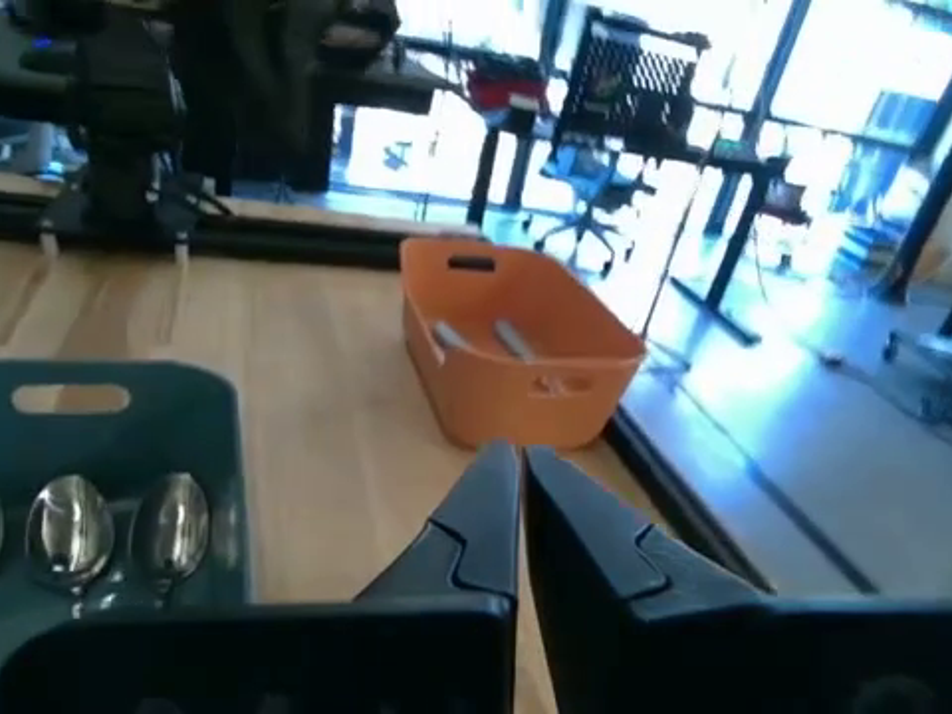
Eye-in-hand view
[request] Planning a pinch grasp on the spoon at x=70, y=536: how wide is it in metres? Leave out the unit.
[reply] 0.039
